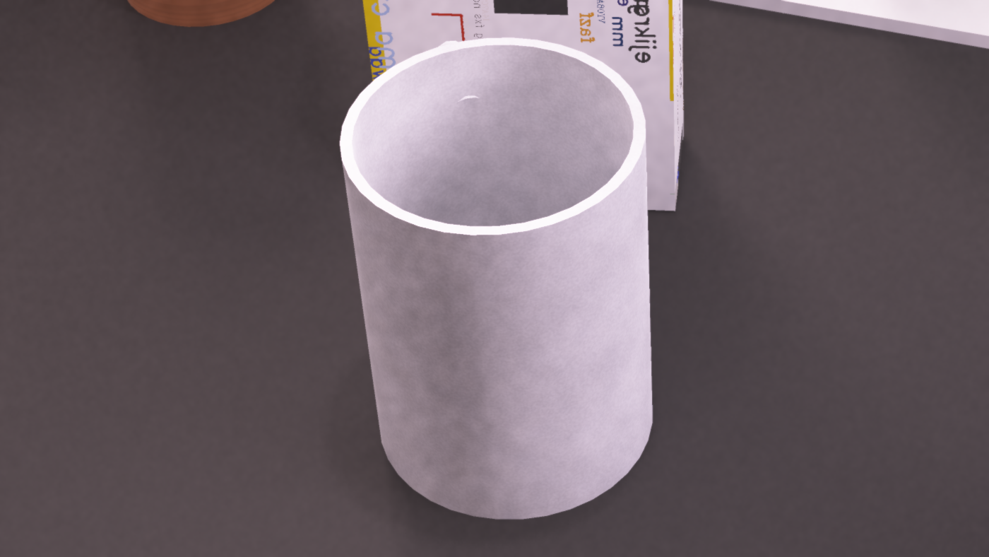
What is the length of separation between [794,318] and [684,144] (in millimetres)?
86

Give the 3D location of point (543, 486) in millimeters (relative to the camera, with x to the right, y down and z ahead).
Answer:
(13, 56, 639)

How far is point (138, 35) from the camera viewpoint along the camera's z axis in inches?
32.19

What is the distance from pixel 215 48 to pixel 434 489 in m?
0.225

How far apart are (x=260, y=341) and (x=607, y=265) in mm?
146

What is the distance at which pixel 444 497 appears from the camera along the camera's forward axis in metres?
0.649

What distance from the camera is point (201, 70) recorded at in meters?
0.801

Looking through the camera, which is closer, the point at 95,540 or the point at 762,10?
the point at 95,540

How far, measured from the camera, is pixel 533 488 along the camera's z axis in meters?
0.639

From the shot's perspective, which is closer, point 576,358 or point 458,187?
point 576,358

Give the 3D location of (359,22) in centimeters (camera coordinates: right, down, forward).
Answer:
(-4.7, -8.8, 81.5)

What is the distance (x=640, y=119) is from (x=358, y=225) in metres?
0.077

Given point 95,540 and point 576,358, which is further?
point 95,540

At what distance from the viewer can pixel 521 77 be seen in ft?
2.087

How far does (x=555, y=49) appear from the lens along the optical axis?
2.055 ft

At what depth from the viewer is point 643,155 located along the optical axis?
0.598 metres

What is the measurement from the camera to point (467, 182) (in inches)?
26.01
